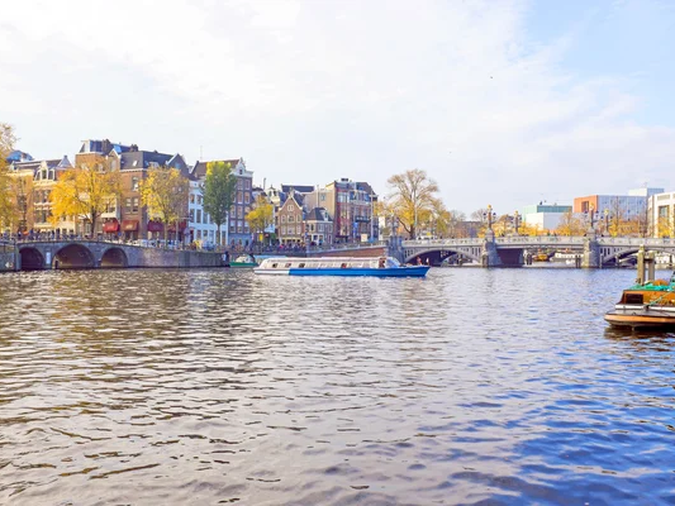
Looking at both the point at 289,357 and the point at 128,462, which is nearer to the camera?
the point at 128,462

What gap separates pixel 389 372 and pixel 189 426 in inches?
259

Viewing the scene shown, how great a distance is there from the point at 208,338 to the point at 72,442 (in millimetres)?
12282

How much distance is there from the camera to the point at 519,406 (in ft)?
45.5

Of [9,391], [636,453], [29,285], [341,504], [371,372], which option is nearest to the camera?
[341,504]

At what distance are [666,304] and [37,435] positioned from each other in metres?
24.8

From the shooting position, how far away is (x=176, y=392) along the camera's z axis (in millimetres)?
14842

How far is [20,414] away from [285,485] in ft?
20.2

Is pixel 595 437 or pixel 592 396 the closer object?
pixel 595 437

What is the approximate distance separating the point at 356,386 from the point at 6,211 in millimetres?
51916

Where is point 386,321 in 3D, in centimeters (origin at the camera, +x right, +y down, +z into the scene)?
(205, 287, 2927)

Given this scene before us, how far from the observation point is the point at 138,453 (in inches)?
419

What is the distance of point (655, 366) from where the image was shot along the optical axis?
62.4 feet

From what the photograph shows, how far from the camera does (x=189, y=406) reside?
13.6 m

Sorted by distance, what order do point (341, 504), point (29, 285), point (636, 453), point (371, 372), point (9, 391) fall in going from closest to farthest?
point (341, 504) < point (636, 453) < point (9, 391) < point (371, 372) < point (29, 285)

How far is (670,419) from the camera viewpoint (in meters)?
13.2

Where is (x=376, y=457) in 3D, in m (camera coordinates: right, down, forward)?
(0.59, 3.09, 10.66)

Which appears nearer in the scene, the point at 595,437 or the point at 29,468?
the point at 29,468

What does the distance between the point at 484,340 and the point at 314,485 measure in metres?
15.0

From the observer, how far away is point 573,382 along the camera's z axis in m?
16.5

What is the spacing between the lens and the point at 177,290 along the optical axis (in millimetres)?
47146

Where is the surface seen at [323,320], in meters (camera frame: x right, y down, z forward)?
(-0.59, 2.85, 29.59)

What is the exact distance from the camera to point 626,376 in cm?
1748
